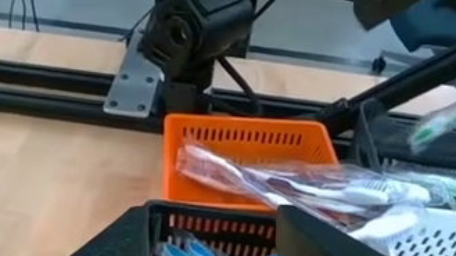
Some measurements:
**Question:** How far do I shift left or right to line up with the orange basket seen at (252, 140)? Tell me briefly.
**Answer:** Roughly 70 mm to the right.

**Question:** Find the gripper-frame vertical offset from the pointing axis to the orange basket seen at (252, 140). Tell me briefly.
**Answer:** Go 90 mm down.

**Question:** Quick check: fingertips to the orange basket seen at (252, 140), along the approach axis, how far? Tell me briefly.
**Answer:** About 310 mm along the axis.

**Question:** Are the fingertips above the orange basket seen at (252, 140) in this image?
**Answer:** No.

